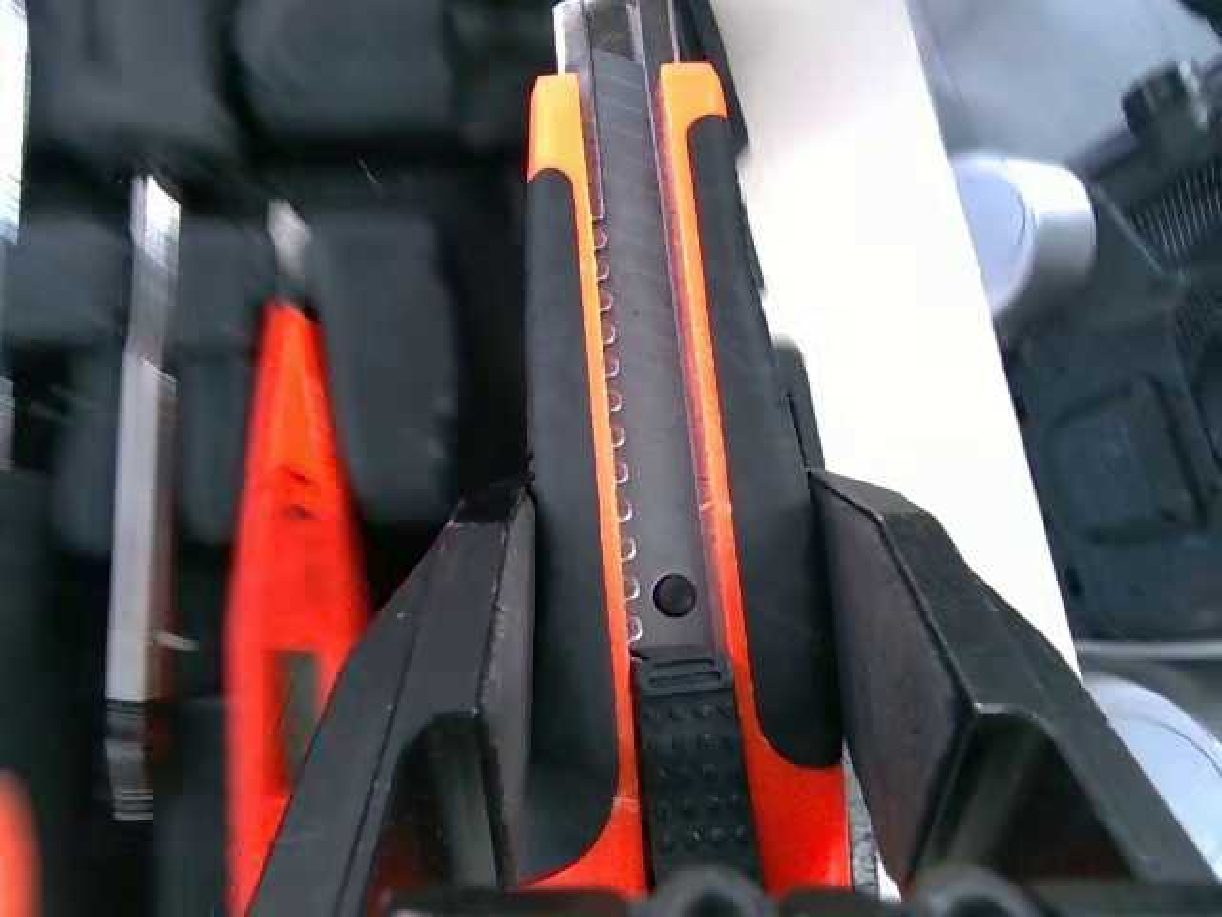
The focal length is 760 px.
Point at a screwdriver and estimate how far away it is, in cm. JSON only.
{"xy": [138, 621], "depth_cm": 10.1}
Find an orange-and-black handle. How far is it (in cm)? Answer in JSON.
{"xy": [684, 734], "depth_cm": 7.8}
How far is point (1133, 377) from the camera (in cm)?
30.8
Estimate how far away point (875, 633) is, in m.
0.071
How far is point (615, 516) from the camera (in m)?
0.088
